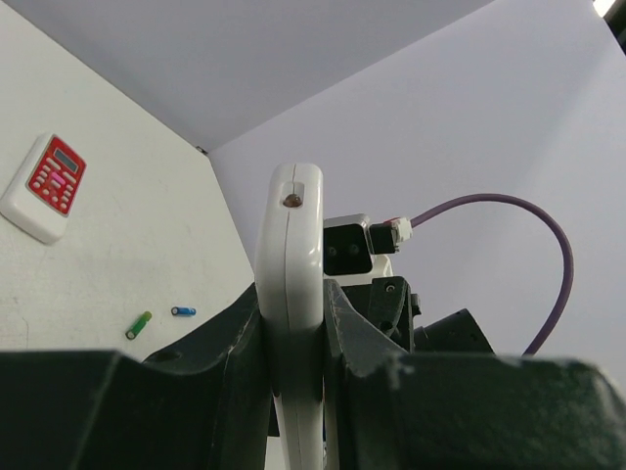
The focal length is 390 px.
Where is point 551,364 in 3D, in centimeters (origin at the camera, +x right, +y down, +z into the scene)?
(2.3, 1.2, 3.6)

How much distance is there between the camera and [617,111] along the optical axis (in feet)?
2.53

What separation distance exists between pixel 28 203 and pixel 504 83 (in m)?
0.89

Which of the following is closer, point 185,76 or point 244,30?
point 244,30

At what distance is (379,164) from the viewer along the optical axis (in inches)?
33.76

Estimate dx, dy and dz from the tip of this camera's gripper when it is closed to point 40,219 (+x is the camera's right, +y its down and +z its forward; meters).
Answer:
(-0.231, -0.034, 0.183)

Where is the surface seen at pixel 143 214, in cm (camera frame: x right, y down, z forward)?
(-23.0, -3.4, 52.6)

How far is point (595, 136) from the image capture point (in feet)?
2.52

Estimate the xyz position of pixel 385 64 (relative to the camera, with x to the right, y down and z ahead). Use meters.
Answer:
(0.176, -0.412, 0.899)

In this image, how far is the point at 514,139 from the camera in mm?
800

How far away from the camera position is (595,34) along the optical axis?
80.9 cm

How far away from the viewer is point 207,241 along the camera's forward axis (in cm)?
69.7

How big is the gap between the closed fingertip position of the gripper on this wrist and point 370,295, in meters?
0.11

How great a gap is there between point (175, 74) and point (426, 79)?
543 mm

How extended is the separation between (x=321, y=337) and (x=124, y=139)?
1.944 feet

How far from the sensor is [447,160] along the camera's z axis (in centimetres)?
82.3

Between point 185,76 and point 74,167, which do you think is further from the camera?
point 185,76

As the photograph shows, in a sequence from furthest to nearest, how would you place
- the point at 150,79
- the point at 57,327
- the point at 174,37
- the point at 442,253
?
the point at 442,253, the point at 150,79, the point at 174,37, the point at 57,327

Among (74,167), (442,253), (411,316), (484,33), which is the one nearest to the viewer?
(411,316)

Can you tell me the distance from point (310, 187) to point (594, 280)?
2.687ft

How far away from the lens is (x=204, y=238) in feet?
2.25

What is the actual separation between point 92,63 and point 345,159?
51.7cm

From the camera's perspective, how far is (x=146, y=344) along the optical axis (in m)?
0.41

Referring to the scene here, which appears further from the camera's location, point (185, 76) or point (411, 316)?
point (185, 76)

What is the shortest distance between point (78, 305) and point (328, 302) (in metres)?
0.32

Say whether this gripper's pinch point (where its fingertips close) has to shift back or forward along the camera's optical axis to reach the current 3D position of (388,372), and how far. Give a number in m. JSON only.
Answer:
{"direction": "back", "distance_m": 0.116}

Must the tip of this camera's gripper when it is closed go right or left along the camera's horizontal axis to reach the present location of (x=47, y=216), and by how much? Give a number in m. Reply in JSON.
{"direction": "left", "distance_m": 0.230}
